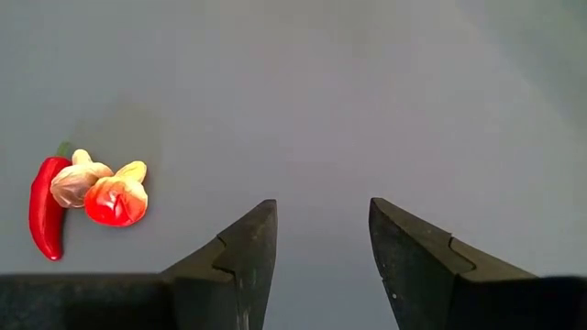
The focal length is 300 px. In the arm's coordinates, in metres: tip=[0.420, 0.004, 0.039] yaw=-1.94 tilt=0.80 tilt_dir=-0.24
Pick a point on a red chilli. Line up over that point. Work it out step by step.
Red chilli: pixel (45, 210)
Going straight down, the gripper lands at: (326, 237)
Offset right in the picture ≈ -0.141 m
Offset up in the picture ≈ 0.012 m
Picture right, in the arm's axes = (cos(yaw), sin(yaw)) = (cos(-1.94), sin(-1.94)) = (-0.361, -0.933)
Picture up, in the arm's axes = (-sin(yaw), cos(yaw)) = (0.933, -0.361)
Move = offset right × picture right + offset up × picture up = -0.141 × (-0.361, -0.933) + 0.012 × (0.933, -0.361) = (0.062, 0.127) m
Goal = tip + move = (0.420, 0.004) + (0.062, 0.127) = (0.482, 0.131) m
Distance to move = √(0.062² + 0.127²) = 0.141 m
Already lined up (within 0.02 m)? 0.141 ≥ 0.02, so no
